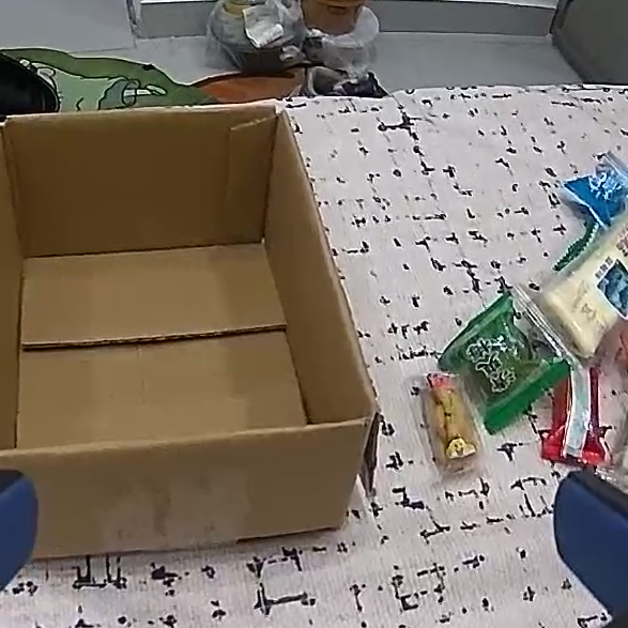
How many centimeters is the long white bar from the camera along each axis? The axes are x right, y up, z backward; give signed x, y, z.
[16.9, -0.2, -42.0]
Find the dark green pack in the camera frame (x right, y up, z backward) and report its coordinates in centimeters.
[10.3, -3.8, -40.3]
